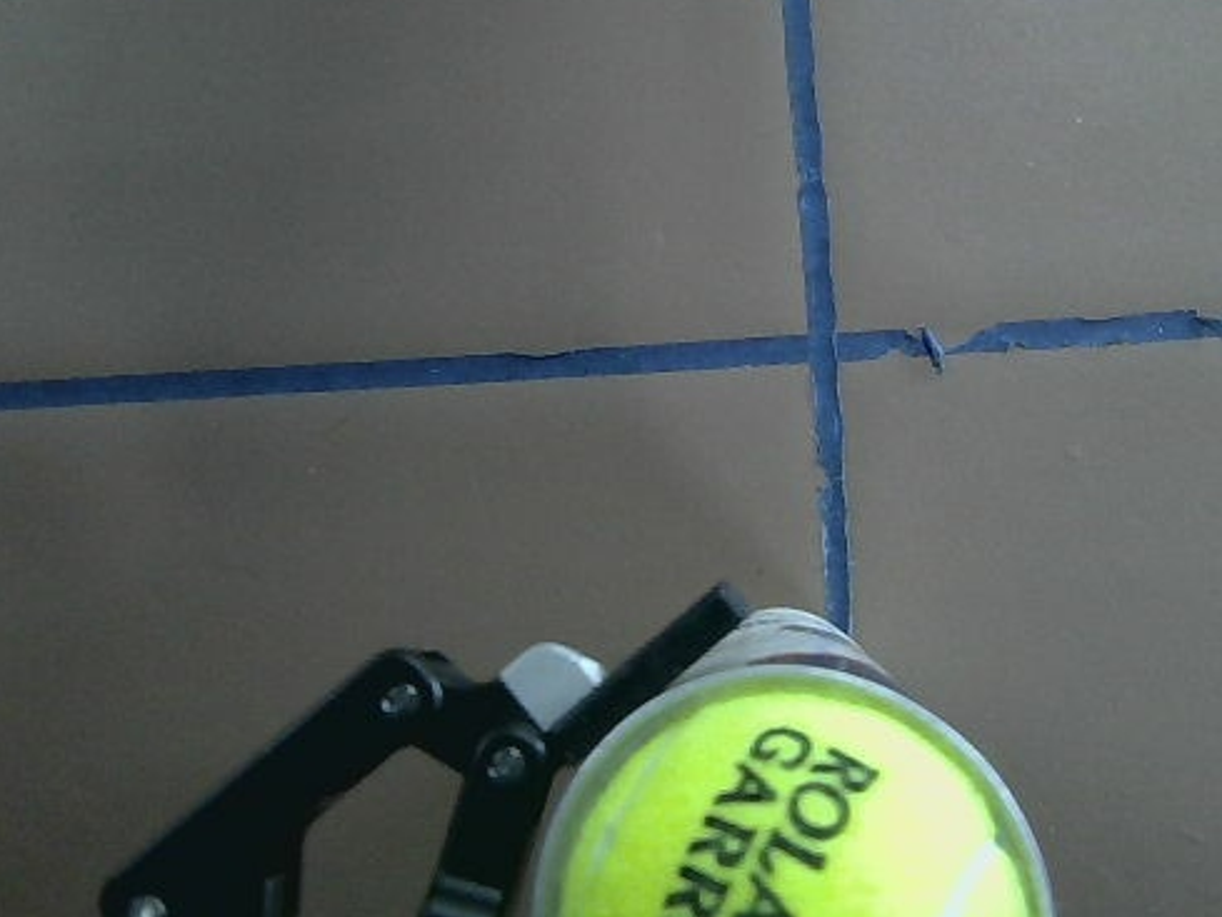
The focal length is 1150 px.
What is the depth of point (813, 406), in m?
0.388
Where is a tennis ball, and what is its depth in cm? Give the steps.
Position in the image: (780, 838)
Edges: (551, 834), (1028, 834)
Size in the image = 1028 - 551 = 477 px
True size ≈ 5.9 cm
Depth = focal length × true size / size in the image = 1150 × 5.9 / 477 = 14.2 cm
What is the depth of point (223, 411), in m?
0.400
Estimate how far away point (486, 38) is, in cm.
41.0
